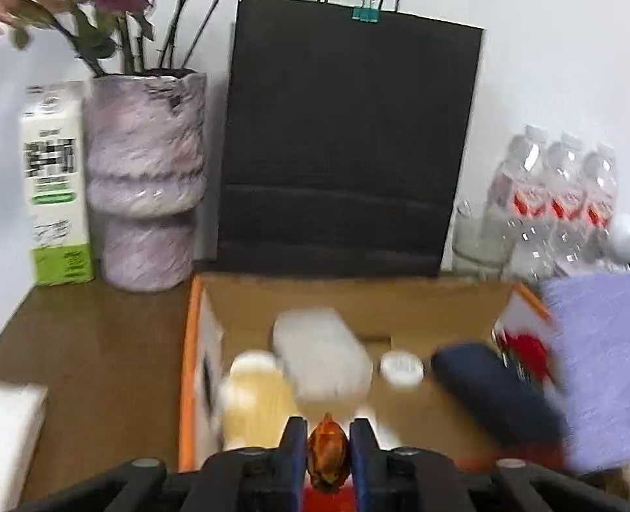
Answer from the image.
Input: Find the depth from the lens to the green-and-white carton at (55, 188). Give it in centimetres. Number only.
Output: 48.9
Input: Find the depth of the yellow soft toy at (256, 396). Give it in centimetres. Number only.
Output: 30.2
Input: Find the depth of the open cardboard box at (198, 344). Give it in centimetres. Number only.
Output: 35.3
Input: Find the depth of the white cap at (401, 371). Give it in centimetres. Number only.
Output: 43.7
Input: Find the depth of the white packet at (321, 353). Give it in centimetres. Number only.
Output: 40.1
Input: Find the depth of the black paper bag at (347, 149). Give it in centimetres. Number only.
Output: 50.2
